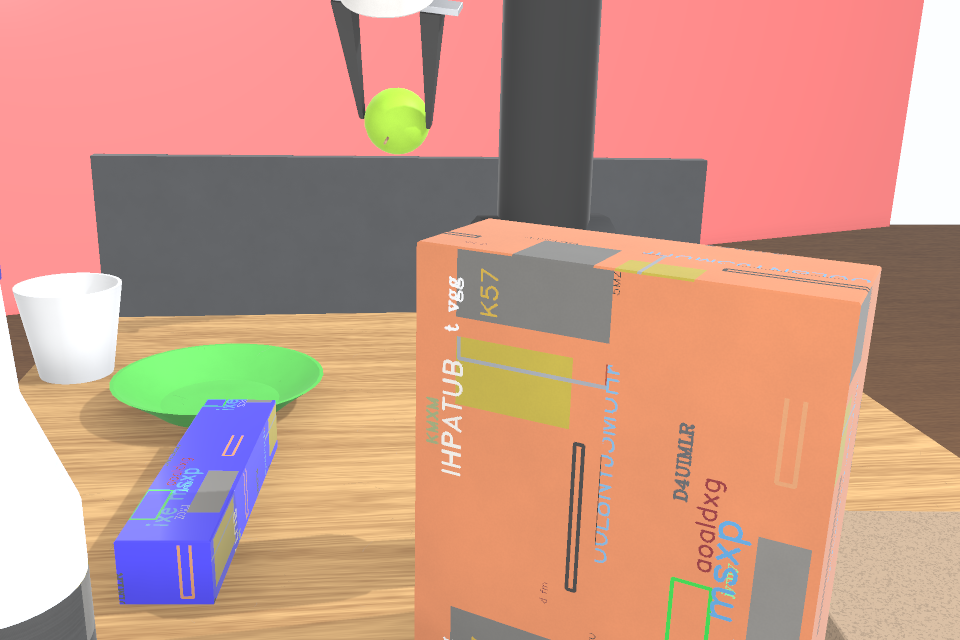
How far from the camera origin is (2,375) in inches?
10.84

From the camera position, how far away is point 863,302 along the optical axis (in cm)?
30.9

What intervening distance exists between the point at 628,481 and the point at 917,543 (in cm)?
24.7

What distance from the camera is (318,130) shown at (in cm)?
375.0

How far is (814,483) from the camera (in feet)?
1.07

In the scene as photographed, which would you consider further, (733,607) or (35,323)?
(35,323)

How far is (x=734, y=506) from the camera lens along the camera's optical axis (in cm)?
34.2

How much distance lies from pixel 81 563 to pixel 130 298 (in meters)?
0.88

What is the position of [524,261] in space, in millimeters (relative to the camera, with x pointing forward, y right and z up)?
(358, 17, 22)

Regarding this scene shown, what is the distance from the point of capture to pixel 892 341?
3.35 metres

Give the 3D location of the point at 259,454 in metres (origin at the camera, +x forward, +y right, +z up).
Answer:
(0.603, -0.143, -0.087)

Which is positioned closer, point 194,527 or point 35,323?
point 194,527

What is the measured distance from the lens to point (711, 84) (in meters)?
4.63

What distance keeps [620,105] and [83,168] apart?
2388 mm

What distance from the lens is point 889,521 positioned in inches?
21.13

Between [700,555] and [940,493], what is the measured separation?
359 millimetres

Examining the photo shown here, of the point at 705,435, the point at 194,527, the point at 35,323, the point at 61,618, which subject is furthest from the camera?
the point at 35,323
